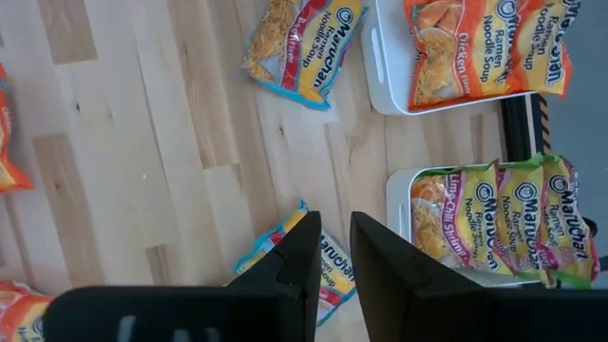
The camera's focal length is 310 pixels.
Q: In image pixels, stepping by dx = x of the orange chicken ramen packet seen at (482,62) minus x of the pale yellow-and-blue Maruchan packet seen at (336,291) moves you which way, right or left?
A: Right.
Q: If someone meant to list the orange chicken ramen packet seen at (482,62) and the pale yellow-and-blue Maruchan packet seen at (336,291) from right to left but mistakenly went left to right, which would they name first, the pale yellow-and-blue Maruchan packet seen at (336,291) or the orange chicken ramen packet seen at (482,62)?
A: The pale yellow-and-blue Maruchan packet.
